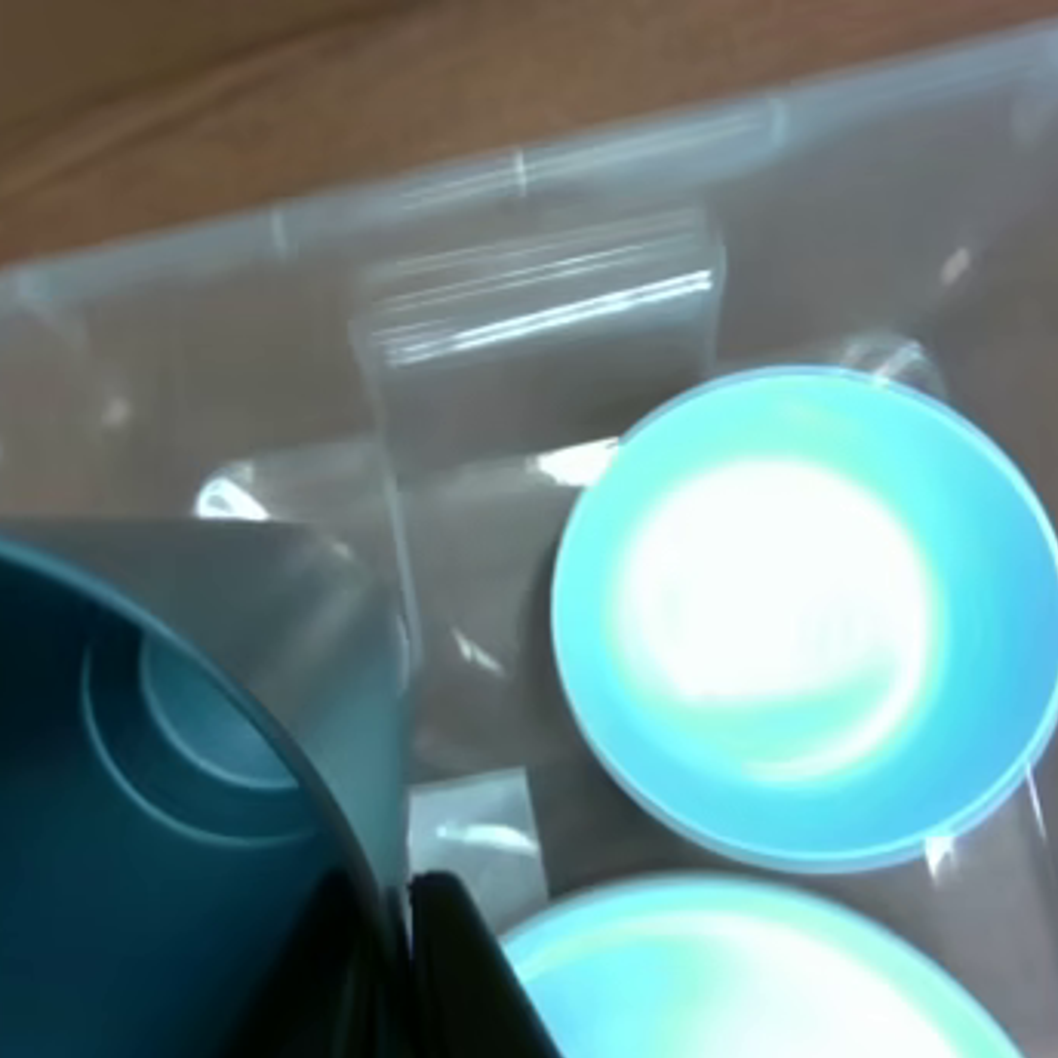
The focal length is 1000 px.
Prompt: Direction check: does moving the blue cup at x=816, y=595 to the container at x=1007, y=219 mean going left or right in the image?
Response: right

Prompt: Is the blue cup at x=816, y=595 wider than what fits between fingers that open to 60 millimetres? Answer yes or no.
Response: yes

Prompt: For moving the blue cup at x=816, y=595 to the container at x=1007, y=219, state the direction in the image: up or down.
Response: up

